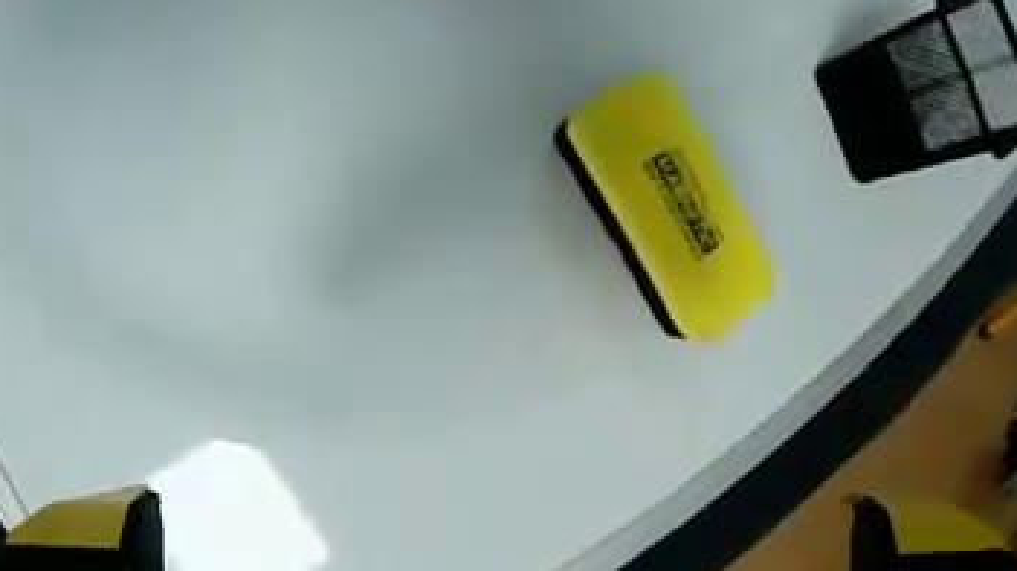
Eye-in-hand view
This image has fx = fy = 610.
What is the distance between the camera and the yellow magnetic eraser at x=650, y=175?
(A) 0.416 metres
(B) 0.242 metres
B
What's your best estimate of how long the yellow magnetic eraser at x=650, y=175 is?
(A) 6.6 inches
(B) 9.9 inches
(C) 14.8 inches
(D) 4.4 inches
D
